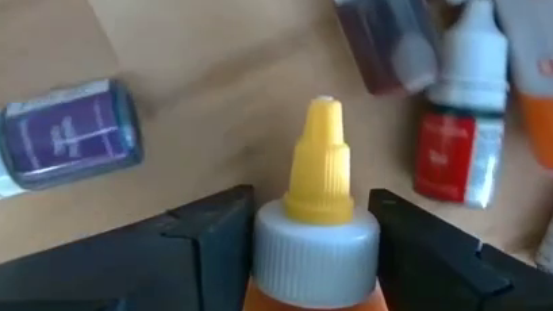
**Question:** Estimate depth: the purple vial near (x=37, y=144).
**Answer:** About 3.4 in from the camera.

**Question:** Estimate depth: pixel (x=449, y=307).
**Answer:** About 2.7 in from the camera.

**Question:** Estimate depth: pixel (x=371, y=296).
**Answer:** About 3.6 in from the camera.

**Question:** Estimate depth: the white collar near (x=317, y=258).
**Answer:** About 3.3 in from the camera.

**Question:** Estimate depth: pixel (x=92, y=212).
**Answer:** About 3.9 in from the camera.

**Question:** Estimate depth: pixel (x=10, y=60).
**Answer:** About 3.4 in from the camera.

